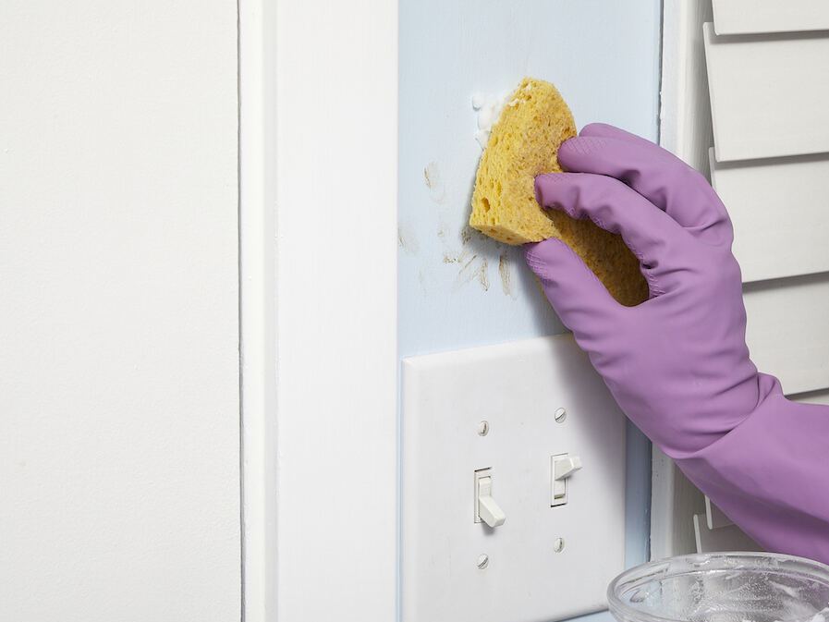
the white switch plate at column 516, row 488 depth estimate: 67.8 cm.
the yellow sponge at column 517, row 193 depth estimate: 63.9 cm.
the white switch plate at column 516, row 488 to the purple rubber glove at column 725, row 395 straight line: 10.1 cm.
